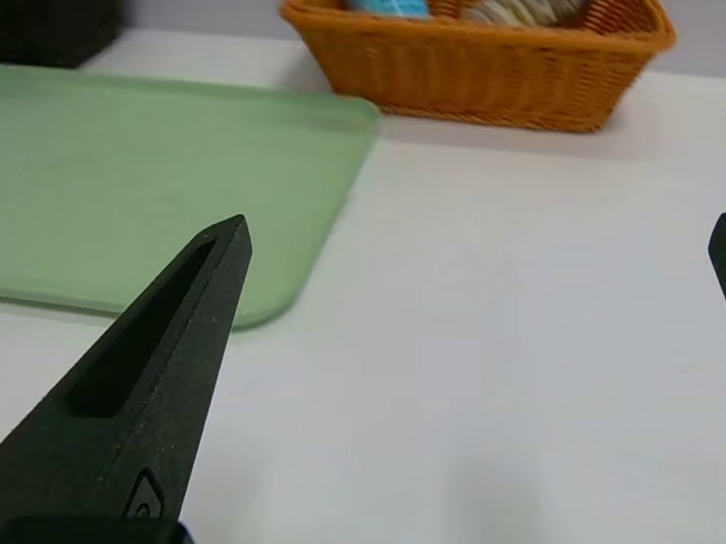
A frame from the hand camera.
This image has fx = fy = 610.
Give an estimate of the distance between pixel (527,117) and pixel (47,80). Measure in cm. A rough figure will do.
The distance is about 41 cm.
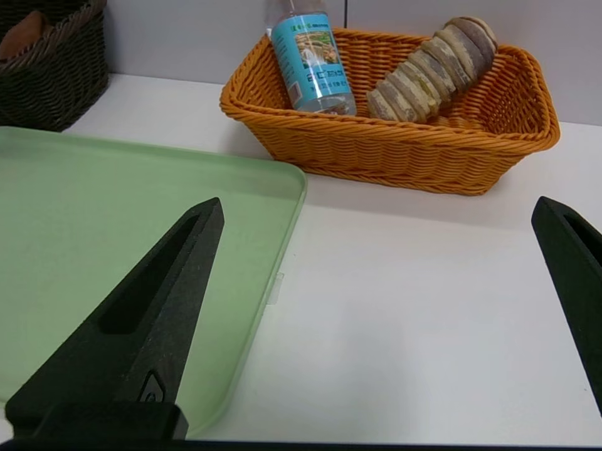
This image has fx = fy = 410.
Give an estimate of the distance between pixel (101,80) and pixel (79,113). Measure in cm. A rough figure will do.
The distance is about 6 cm.
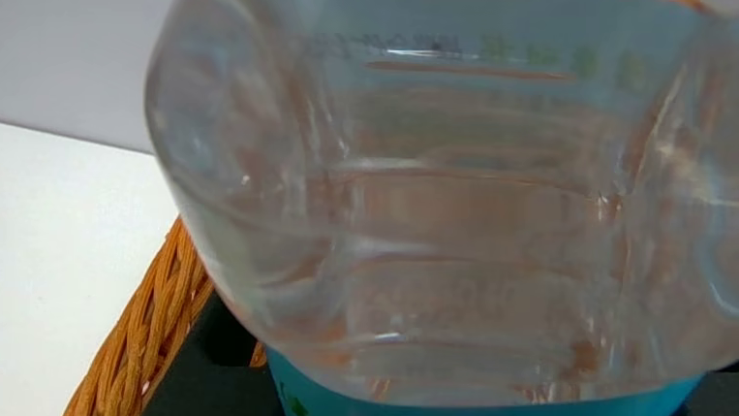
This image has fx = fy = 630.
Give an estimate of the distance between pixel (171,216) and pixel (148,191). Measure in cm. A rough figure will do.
The distance is about 2 cm.
